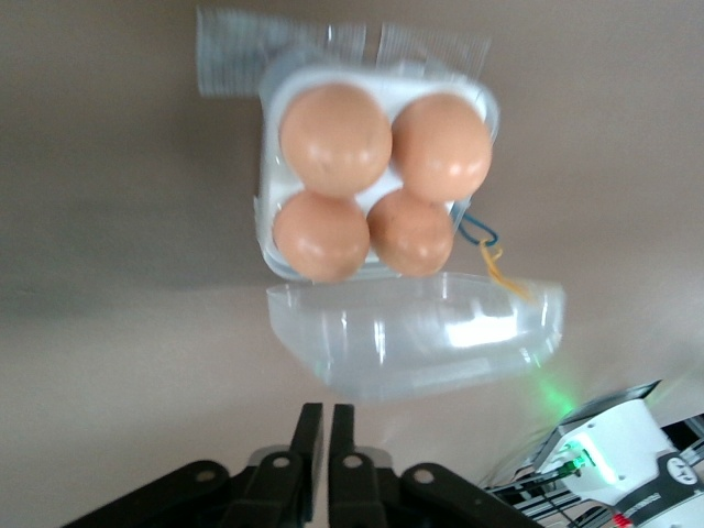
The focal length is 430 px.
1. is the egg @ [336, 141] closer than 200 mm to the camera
yes
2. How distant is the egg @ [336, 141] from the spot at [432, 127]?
42 mm
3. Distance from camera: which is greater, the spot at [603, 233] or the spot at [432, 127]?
the spot at [603, 233]
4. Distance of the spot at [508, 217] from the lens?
299 mm
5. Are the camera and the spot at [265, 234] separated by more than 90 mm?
yes
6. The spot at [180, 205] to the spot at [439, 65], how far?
141 mm
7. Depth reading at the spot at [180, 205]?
206 mm
